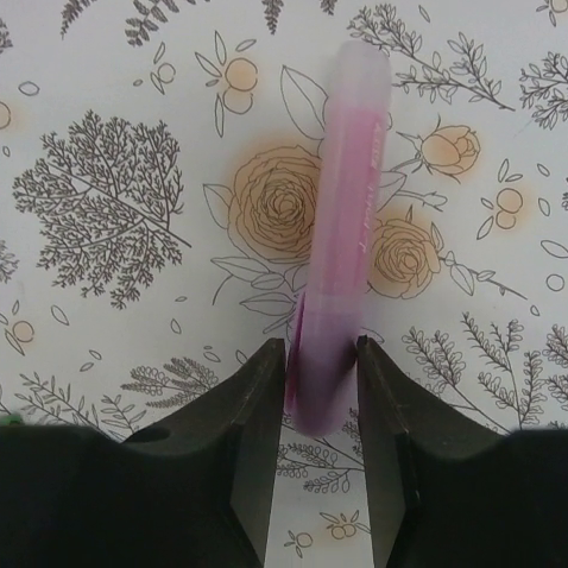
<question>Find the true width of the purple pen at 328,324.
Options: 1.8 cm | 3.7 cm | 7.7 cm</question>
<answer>1.8 cm</answer>
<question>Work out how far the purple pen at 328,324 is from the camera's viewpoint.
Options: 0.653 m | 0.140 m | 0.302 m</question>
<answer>0.140 m</answer>
